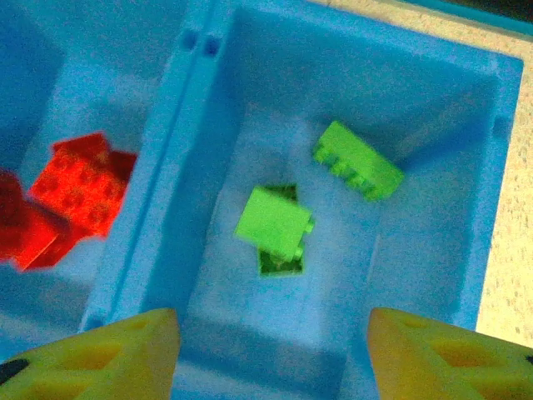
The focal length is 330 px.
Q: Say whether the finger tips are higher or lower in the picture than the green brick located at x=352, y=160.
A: lower
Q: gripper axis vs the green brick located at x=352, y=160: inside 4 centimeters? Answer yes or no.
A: no
